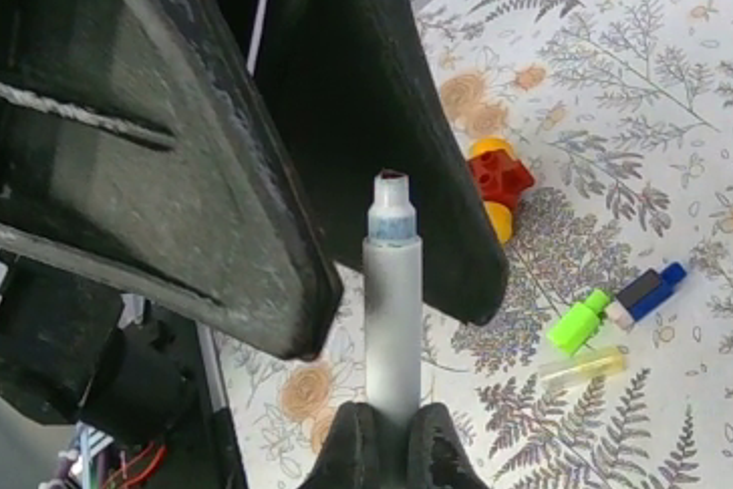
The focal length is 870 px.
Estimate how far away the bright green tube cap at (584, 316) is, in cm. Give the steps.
Real size ≈ 3.6 cm
Endpoints: (555, 347), (606, 295)
Size in the image = √((606 − 555)² + (347 − 295)²) = 73 px
Depth = focal length × real size / size in the image = 870 × 3.6 / 73 = 42.9 cm
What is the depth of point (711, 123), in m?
0.452
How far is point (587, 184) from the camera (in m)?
0.480
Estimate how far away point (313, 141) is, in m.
0.178
